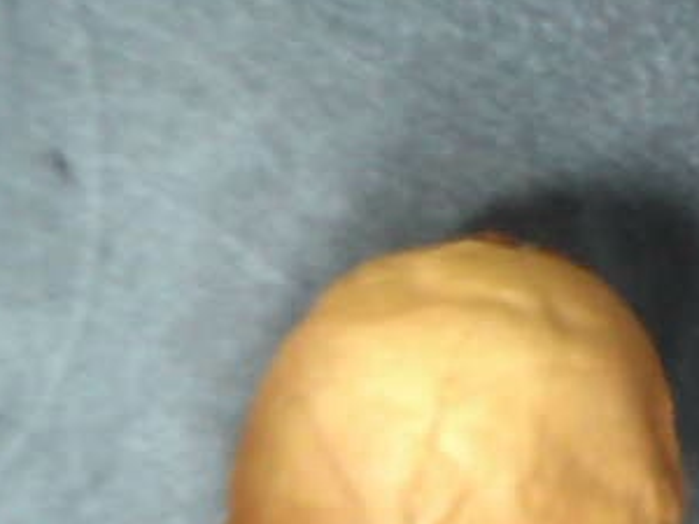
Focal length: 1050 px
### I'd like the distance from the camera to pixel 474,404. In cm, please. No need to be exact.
Roughly 10 centimetres from the viewpoint.

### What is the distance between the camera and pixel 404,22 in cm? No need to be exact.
I'd estimate 15 centimetres.

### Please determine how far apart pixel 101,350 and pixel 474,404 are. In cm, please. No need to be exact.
Best guess: 7 centimetres.

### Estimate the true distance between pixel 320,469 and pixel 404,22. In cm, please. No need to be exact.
Straight line: 7 centimetres.

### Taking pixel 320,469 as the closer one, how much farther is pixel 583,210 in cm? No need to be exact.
About 4 centimetres further away.

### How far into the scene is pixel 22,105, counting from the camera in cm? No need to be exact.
I'd estimate 16 centimetres.

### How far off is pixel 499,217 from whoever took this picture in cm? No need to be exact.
It's about 14 centimetres away.

